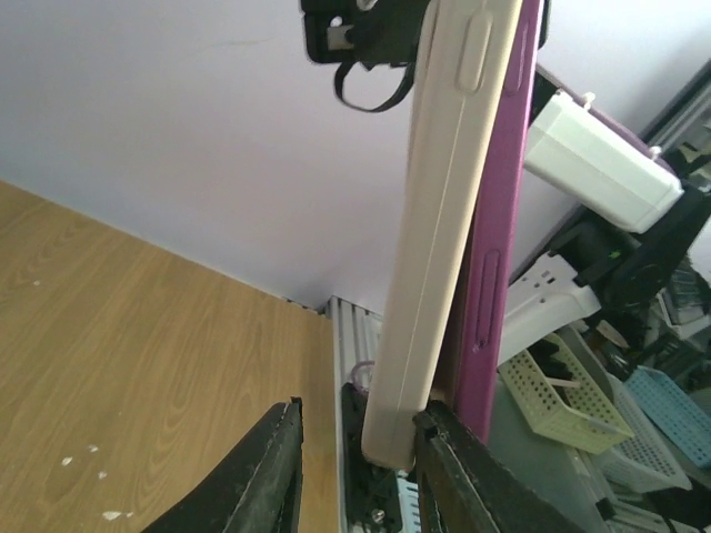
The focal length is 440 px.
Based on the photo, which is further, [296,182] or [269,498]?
[296,182]

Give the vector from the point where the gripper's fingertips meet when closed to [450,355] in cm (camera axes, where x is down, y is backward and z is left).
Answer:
(-1.5, -0.1, -2.1)

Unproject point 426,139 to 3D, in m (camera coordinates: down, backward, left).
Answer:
(-0.024, -0.078, -0.013)

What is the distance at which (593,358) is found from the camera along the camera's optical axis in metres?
0.958

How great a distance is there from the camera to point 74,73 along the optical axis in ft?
1.871

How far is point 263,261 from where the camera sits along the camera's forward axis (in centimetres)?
74.6

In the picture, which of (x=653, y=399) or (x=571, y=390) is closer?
(x=571, y=390)

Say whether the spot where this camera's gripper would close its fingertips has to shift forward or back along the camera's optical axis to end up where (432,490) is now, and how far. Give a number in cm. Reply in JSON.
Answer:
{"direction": "back", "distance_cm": 1.7}

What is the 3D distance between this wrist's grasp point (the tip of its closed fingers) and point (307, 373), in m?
0.538

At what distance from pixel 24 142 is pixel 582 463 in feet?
3.529

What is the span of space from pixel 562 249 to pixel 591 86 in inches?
12.68

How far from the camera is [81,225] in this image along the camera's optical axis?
0.601m

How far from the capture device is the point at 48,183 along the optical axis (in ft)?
2.094

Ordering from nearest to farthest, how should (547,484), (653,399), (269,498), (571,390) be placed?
(269,498) < (547,484) < (571,390) < (653,399)

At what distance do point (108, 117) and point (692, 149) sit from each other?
870 millimetres

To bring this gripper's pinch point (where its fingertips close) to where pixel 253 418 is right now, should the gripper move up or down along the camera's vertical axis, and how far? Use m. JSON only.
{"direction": "down", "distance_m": 0.139}

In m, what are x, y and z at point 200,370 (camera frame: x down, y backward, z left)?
(0.119, -0.522, 0.184)

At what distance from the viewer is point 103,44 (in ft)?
1.826

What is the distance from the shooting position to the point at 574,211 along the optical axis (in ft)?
2.413

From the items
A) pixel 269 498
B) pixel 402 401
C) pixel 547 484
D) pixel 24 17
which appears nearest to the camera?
pixel 269 498

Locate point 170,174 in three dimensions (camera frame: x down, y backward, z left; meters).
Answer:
(-0.144, -0.651, 0.275)

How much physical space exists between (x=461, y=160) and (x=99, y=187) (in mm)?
707

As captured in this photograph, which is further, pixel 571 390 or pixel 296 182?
pixel 571 390

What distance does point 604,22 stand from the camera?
0.576 m

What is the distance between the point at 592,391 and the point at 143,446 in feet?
2.861

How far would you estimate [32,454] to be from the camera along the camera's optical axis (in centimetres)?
36.3

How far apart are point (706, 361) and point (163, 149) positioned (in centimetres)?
373.0
